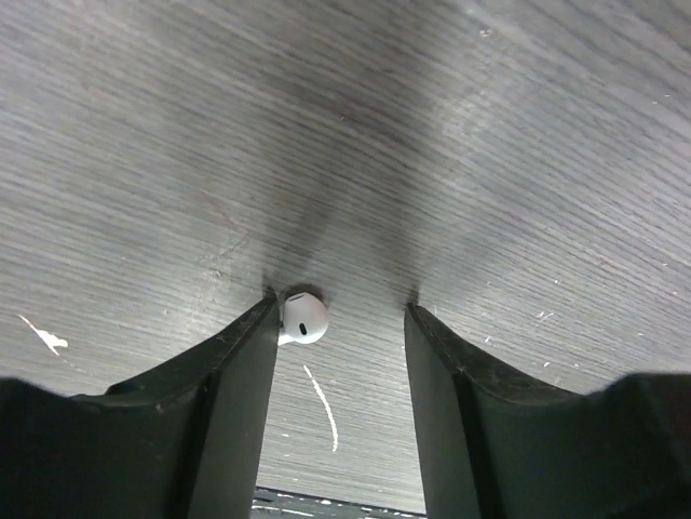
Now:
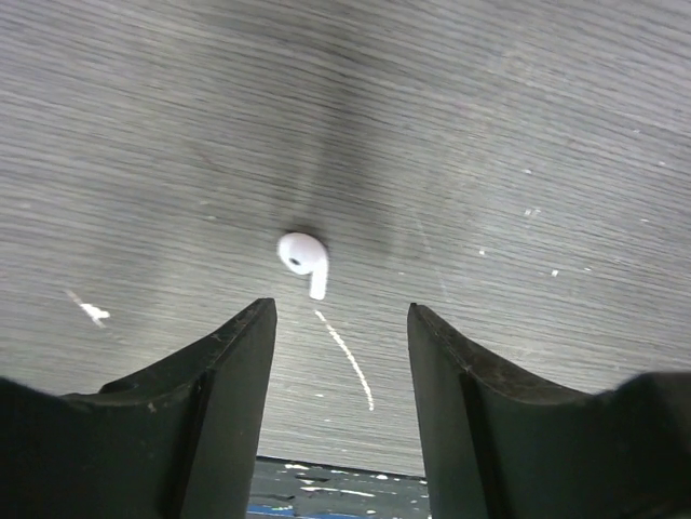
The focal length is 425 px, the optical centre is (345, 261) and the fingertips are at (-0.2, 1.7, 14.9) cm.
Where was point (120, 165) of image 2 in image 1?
[118, 206]
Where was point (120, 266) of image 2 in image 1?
[93, 302]
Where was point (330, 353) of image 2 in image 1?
[308, 403]
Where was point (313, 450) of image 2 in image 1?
[265, 477]
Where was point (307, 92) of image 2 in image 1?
[360, 174]
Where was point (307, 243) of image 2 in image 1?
[312, 306]
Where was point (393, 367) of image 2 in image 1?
[367, 419]
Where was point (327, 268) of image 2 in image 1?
[326, 332]
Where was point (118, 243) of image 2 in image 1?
[96, 280]
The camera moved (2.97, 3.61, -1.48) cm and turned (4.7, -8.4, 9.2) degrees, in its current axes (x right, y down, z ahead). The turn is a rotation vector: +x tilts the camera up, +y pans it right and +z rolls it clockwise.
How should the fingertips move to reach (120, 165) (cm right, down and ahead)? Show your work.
Match in image 1: (118, 206)
Lens distortion: small
Corrected for the turn = (118, 206) rotated by (-4.7, 8.4, -9.2) degrees = (191, 273)
Parallax in y = 273 - 165 = 108 px
Pixels from centre = 273 - 261 = 12 px
Depth = (focal length * move down - pixels from centre * move ahead) / parallax = (425 * 3.61 - 12 * (-1.48)) / 108 = (1534.25 - (-17.76)) / 108 = 1552.01 / 108 = 14.4 cm
Right of the camera = (x - centre x) * depth / focal length = (120 - 345) * 14.4 / 425 = -7.6 cm
Down from the camera = (y - centre y) * depth / focal length = (165 - 261) * 14.4 / 425 = -3.3 cm
Offset = (right, down, depth) - fingertips = (-7.6, -3.3, 14.4) - (-0.2, 1.7, 14.9) = (-7.4, -5.0, -0.5) cm
Would closing now pinch that exact spot? no
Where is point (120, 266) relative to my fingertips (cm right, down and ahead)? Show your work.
Match in image 1: (93, 302)
Lens distortion: small
Corrected for the turn = (93, 302) rotated by (-4.7, 8.4, -9.2) degrees = (180, 366)
Parallax in y = 366 - 266 = 100 px
Pixels from centre = 366 - 261 = 105 px
Depth = (focal length * move down - pixels from centre * move ahead) / parallax = (425 * 3.61 - 105 * (-1.48)) / 100 = (1534.25 - (-155.4)) / 100 = 1689.65 / 100 = 16.9 cm
Right of the camera = (x - centre x) * depth / focal length = (120 - 345) * 16.9 / 425 = -8.9 cm
Down from the camera = (y - centre y) * depth / focal length = (266 - 261) * 16.9 / 425 = 0.2 cm
Offset = (right, down, depth) - fingertips = (-8.9, 0.2, 16.9) - (-0.2, 1.7, 14.9) = (-8.7, -1.5, 2.0) cm
Would closing now pinch that exact spot? no
